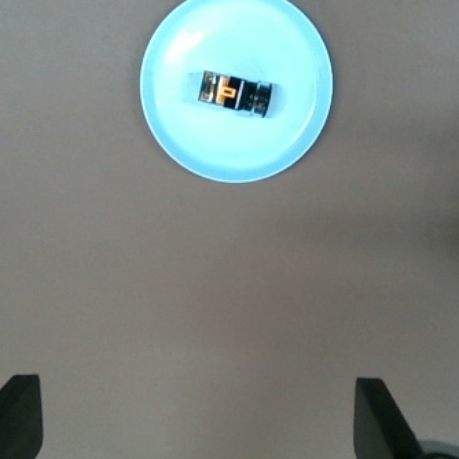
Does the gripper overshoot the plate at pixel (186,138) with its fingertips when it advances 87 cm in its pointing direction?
Yes
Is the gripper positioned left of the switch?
Yes
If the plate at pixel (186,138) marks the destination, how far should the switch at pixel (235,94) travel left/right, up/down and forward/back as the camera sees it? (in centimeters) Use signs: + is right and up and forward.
(-5.0, -3.5, 4.4)
